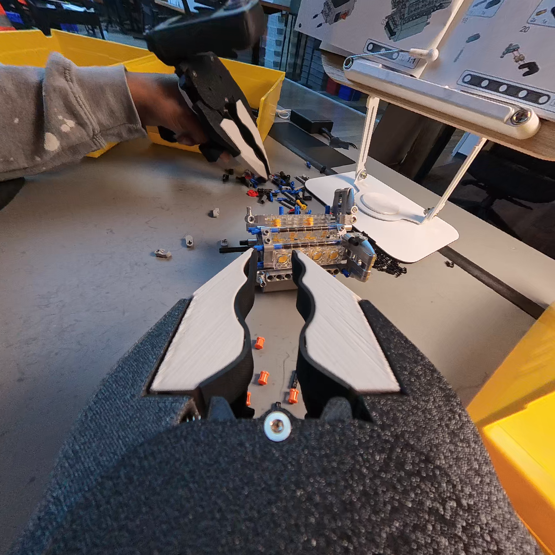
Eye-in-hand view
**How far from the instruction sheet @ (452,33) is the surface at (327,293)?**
12 in

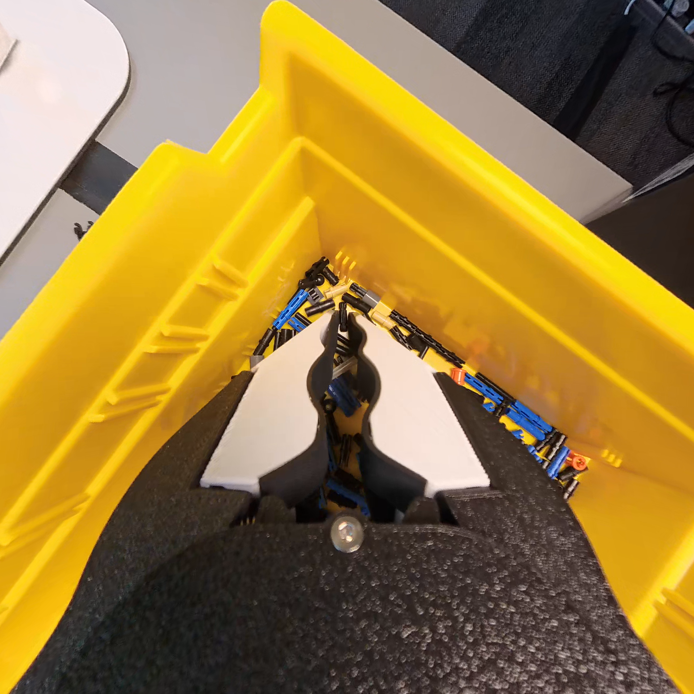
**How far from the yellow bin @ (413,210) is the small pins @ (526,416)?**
5 in

